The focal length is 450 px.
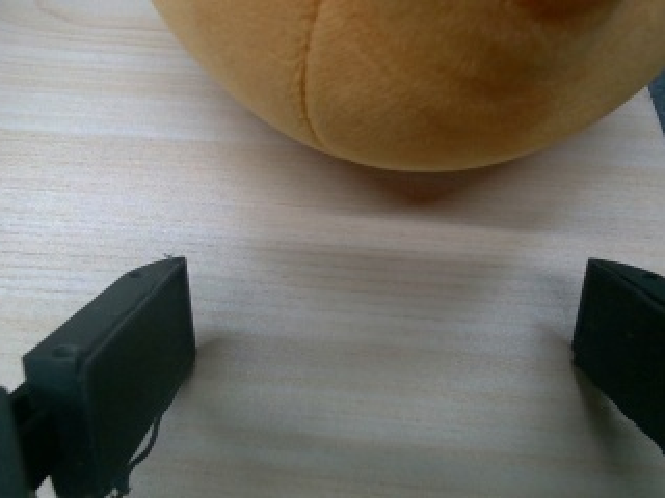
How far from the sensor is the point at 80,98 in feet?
0.472

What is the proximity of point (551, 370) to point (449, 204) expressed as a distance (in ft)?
0.159

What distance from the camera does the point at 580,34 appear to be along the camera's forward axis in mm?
61

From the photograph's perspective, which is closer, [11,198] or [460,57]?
[460,57]

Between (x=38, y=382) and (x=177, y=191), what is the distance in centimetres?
7.6

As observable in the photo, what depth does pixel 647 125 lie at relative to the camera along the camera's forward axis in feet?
0.439

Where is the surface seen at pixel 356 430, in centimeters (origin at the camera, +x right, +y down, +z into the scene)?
(0.5, 3.9, 9.6)

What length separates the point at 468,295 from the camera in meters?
0.110

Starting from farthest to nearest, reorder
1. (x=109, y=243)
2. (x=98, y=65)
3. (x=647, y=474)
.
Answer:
(x=98, y=65) → (x=109, y=243) → (x=647, y=474)

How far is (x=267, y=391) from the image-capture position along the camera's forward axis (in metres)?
0.100

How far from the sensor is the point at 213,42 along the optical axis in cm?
7.9

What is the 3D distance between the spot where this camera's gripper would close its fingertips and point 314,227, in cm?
2.1

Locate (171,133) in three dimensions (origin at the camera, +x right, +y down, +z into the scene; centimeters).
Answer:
(-4.8, -3.5, 13.6)

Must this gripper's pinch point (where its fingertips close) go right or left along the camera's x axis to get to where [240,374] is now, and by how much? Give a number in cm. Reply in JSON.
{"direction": "left", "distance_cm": 3.2}

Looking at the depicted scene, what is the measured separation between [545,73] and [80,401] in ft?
0.257

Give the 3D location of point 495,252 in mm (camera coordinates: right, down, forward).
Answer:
(42, 1, 115)

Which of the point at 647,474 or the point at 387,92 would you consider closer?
the point at 387,92

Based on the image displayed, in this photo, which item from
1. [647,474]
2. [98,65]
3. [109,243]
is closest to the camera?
[647,474]

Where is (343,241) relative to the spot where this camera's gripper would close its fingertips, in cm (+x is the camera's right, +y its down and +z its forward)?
(-0.8, -0.8, 0.5)

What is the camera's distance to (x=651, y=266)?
0.368 ft

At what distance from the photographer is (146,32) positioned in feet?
0.522

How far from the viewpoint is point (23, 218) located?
0.123 m

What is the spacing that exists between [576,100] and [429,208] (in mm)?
50

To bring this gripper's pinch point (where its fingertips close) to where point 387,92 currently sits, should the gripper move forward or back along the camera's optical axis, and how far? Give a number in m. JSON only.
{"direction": "back", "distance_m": 0.043}

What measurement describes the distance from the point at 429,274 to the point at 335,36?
0.066 metres

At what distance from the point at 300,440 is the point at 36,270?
0.079 metres

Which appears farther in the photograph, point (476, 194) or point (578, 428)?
point (476, 194)
